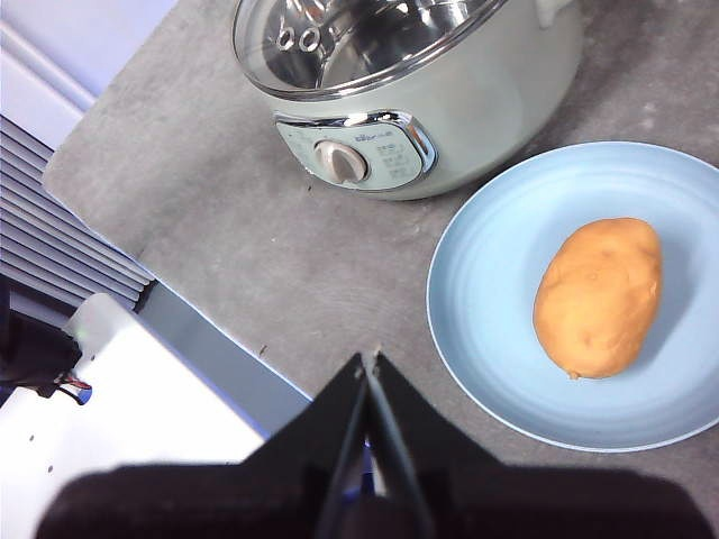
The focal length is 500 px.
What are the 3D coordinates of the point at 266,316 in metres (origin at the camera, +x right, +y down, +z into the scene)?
(-0.086, 0.041, 0.430)

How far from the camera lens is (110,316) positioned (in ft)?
1.700

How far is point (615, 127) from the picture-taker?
0.367 meters

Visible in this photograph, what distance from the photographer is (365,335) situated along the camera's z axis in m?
0.381

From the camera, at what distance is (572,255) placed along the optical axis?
0.921 ft

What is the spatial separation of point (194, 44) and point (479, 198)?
20.51 inches

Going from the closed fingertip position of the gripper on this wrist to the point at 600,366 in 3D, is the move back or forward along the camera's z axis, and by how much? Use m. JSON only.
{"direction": "forward", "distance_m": 0.131}

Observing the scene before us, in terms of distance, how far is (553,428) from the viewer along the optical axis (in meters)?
0.288

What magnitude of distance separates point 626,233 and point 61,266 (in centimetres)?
149.0

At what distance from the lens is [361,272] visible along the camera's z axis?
0.409 m

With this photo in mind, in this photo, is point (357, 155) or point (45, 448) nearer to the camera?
point (357, 155)

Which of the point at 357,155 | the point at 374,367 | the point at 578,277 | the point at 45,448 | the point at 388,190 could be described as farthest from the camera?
the point at 45,448

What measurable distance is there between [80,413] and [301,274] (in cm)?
25.2

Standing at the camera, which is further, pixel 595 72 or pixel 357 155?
pixel 595 72

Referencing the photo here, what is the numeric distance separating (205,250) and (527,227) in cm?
30.8

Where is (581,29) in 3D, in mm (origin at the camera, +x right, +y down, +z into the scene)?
(150, -168, 360)

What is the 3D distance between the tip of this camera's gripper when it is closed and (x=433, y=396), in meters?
0.218

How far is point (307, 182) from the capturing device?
0.481 meters

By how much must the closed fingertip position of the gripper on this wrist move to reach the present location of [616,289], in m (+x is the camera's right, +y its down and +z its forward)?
(0.128, -0.015, 0.129)

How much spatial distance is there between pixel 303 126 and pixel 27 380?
0.363 meters

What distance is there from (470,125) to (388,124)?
0.181ft

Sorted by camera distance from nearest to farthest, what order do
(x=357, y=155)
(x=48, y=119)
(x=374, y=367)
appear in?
(x=374, y=367), (x=357, y=155), (x=48, y=119)

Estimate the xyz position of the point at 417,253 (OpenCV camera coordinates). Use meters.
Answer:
(0.038, -0.011, 0.394)

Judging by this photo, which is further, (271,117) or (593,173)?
(271,117)

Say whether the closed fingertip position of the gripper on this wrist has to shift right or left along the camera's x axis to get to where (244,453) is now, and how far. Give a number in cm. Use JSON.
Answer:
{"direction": "left", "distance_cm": 9.3}

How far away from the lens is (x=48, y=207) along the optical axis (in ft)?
4.335

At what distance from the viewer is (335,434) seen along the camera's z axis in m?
0.089
